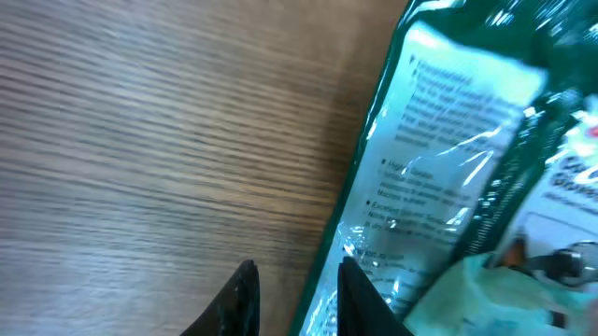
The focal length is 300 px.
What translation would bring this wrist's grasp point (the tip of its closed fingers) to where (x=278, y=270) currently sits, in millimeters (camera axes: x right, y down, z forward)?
(-8, 8, 30)

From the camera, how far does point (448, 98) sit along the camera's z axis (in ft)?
0.358

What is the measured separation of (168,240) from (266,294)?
1.81 inches

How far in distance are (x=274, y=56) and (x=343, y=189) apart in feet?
0.184

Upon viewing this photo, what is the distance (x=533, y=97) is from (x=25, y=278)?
0.662 ft

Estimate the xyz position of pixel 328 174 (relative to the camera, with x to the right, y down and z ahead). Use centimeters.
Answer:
(1.1, 0.2, 11.9)

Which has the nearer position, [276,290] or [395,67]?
[395,67]

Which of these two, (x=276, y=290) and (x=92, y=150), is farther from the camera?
(x=276, y=290)

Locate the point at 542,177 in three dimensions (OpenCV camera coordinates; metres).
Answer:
(0.098, 0.004, 0.122)

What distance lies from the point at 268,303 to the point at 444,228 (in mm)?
79

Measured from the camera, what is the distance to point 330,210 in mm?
123

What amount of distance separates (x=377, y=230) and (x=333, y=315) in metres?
0.043

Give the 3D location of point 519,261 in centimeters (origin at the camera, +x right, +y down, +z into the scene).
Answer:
(9.4, 4.0, 12.8)

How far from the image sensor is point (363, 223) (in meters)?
0.119

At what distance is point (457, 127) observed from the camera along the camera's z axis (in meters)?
0.112

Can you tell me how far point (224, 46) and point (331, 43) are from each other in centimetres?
3.7

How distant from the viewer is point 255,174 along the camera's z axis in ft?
0.376

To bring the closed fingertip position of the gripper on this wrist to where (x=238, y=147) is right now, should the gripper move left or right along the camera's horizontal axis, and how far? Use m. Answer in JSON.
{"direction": "left", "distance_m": 0.021}

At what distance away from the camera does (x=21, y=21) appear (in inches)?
3.64

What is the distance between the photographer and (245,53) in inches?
4.09

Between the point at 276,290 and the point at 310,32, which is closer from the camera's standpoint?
the point at 310,32

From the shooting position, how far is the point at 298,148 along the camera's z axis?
115mm

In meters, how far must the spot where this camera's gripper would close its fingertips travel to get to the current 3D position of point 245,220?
0.034

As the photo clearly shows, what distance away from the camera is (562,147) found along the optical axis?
11.9 centimetres

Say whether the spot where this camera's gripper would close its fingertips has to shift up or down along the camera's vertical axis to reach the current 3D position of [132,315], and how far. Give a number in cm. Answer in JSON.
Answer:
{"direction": "down", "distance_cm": 2.5}
